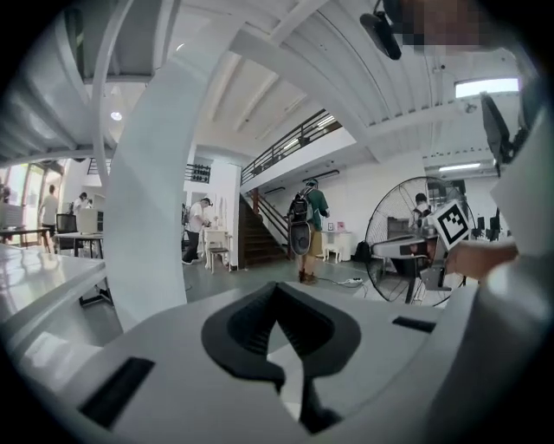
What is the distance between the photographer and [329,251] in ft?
11.11

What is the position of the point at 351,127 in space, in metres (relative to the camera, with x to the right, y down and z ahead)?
(1.184, -1.418, 1.587)

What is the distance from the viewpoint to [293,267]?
270.2cm

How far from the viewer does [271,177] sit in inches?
169.10

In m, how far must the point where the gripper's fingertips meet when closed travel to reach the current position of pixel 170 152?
0.44

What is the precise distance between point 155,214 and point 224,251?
222.2 cm

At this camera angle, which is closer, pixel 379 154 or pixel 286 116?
pixel 379 154

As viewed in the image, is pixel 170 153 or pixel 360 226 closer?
pixel 170 153

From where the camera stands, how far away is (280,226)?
164.54 inches

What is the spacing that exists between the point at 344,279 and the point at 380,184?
2424mm

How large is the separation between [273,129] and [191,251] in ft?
20.76

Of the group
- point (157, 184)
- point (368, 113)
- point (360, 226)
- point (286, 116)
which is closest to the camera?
point (157, 184)

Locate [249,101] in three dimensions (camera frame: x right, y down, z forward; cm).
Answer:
(-106.3, -491.5, 431.5)

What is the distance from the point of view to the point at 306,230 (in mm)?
1782

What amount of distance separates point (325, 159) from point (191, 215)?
11.111 ft

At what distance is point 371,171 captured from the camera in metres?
2.75

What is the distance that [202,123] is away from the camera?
493.4 cm

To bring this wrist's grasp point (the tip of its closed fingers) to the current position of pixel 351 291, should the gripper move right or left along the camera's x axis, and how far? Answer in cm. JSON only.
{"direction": "right", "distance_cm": 102.0}

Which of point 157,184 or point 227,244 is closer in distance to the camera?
point 157,184

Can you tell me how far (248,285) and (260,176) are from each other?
13.523ft

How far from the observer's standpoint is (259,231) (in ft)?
13.42

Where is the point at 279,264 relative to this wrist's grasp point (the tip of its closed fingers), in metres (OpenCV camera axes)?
(0.088, 1.014, 2.861)

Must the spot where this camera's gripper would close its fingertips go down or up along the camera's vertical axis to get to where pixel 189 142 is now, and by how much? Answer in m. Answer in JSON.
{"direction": "up", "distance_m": 0.316}

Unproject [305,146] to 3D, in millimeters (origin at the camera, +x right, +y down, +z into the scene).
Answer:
(766, -1837, 3030)

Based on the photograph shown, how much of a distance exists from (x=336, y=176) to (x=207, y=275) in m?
4.08

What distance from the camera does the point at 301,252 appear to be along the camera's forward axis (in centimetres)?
181.6

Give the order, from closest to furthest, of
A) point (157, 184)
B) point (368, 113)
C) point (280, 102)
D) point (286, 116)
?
point (157, 184), point (368, 113), point (280, 102), point (286, 116)
